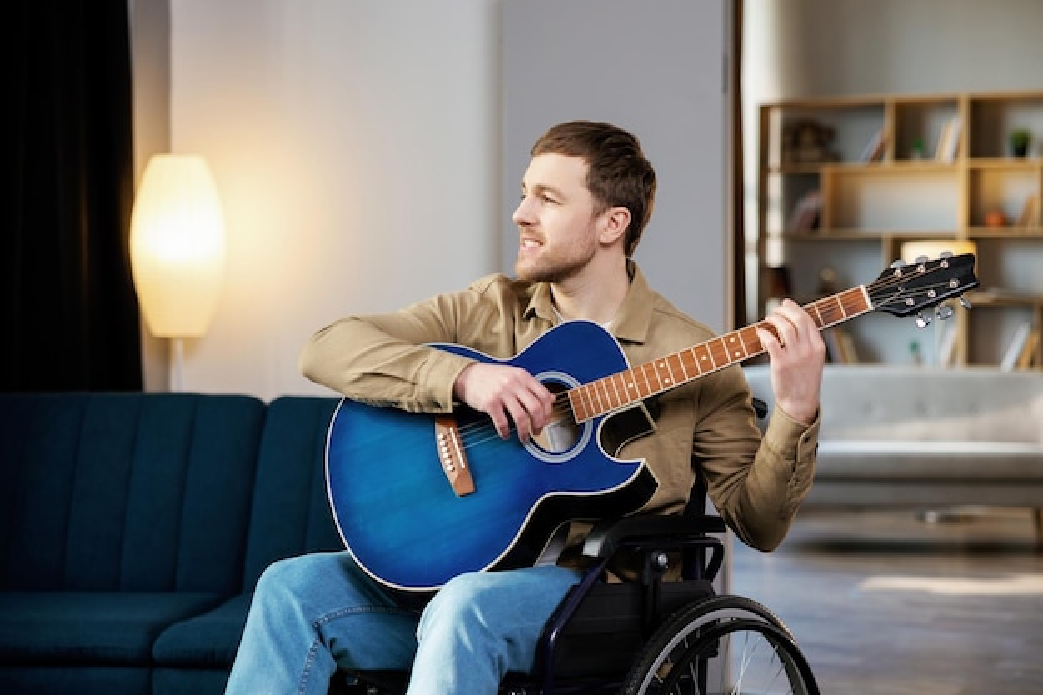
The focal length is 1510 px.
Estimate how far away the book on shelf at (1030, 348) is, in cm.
832.8
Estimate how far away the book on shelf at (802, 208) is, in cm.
868.0
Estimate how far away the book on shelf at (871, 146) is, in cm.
854.7
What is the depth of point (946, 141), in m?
8.414
